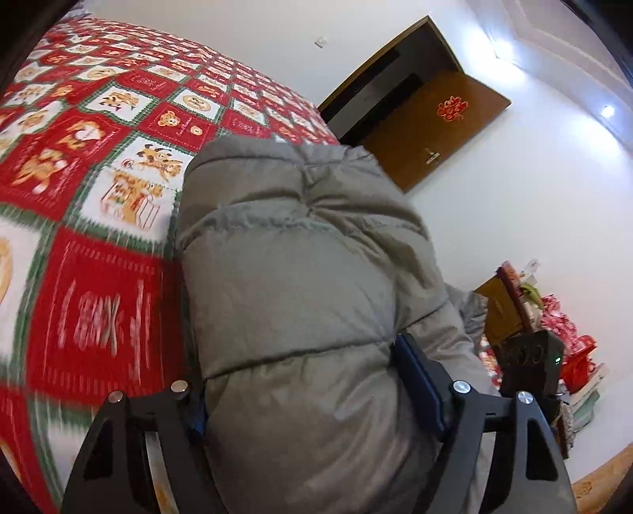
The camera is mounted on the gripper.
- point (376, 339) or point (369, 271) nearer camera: Point (376, 339).
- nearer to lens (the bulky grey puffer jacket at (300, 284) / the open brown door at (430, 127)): The bulky grey puffer jacket.
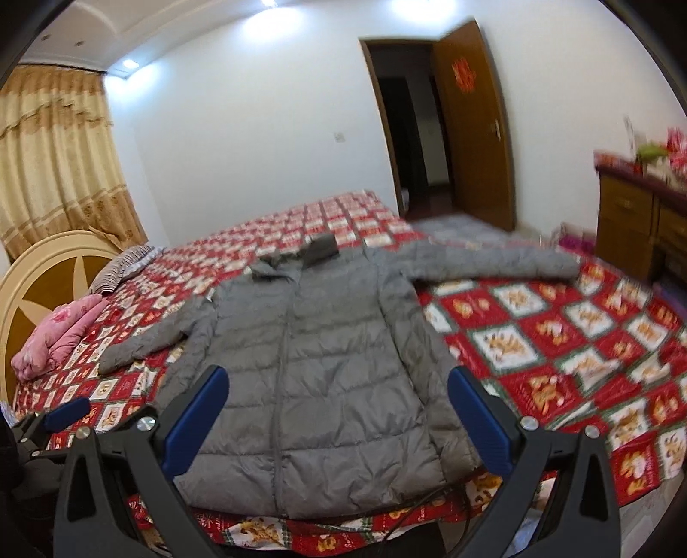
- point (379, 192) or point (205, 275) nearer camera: Point (205, 275).
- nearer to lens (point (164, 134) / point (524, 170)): Point (524, 170).
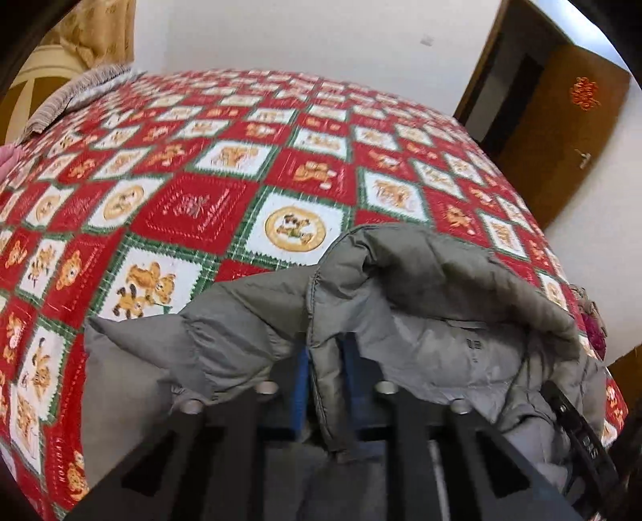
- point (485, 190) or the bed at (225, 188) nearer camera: The bed at (225, 188).
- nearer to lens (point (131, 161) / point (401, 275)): Point (401, 275).
